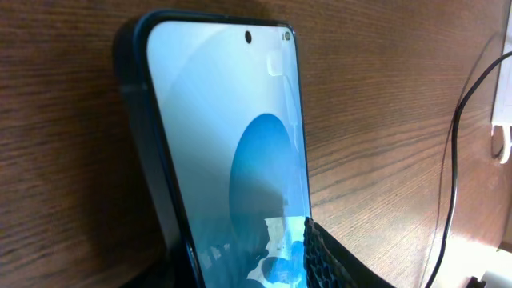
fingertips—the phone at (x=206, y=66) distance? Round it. 6 centimetres
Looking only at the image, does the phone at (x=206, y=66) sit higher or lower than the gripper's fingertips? higher
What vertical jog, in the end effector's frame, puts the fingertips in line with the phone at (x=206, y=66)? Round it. up 6 centimetres
